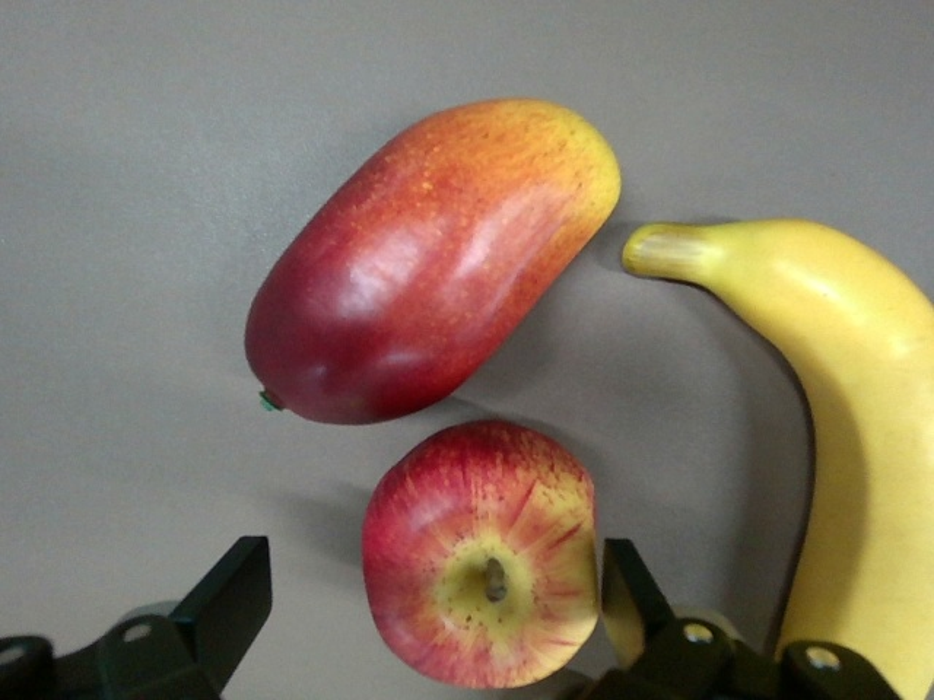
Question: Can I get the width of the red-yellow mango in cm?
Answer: 6.1 cm

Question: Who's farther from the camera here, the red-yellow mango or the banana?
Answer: The banana

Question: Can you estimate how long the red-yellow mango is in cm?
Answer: 11.4 cm

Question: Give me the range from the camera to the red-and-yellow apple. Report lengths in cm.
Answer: 14.5 cm

